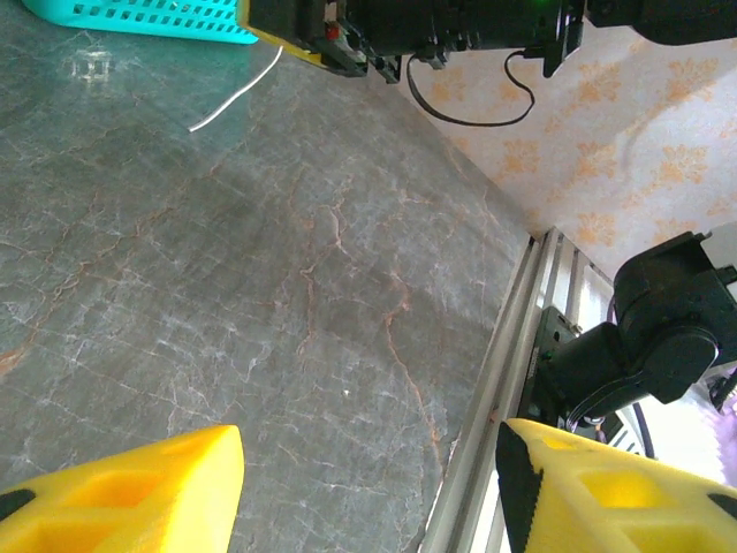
How far does the camera sit from the spot at pixel 480,36? Round it.
=> 24 cm.
How far does the camera sit from the spot at pixel 631,285? Round it.
=> 31 cm.
How far does the camera sit from the spot at pixel 314,351? Round it.
=> 26 cm.
How far does the camera sit from the spot at pixel 563,35? Round it.
=> 23 cm.
How far does the camera sit from the spot at pixel 468,97? Round it.
=> 61 cm.
How far does the camera sit from the spot at pixel 196,269? Round it.
=> 24 cm.
